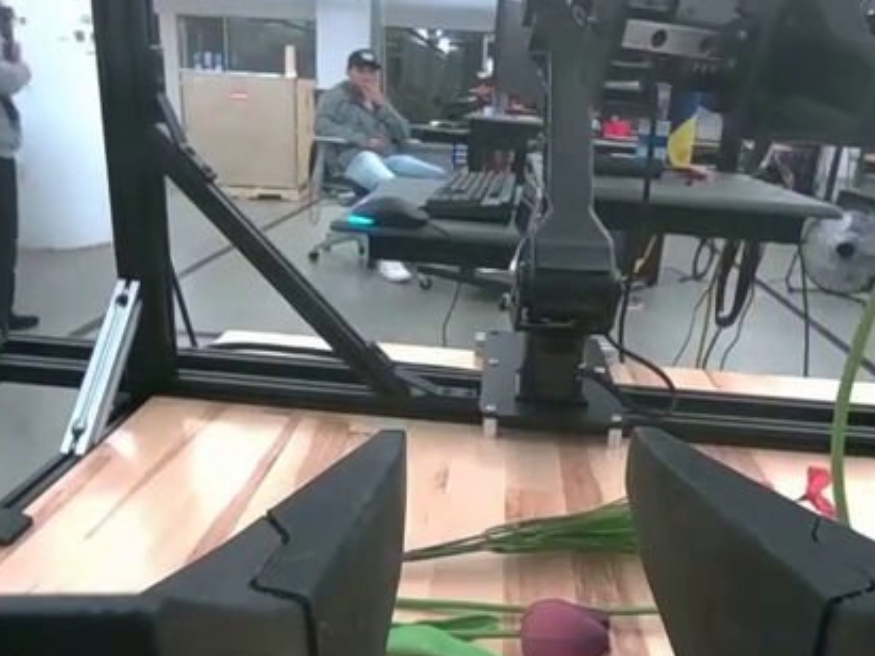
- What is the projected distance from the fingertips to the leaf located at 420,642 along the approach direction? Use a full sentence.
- The forward distance from the fingertips along the gripper's axis to the leaf located at 420,642 is 17.4 centimeters.
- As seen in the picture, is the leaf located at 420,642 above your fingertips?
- No.
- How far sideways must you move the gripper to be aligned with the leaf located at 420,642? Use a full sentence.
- The left/right displacement of the leaf located at 420,642 relative to the tool tip is 2.7 centimeters left.
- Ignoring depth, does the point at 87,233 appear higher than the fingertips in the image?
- Yes.
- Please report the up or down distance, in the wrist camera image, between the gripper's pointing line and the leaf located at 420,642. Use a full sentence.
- The gripper-frame vertical offset from the gripper line to the leaf located at 420,642 comes out to 21.0 centimeters down.
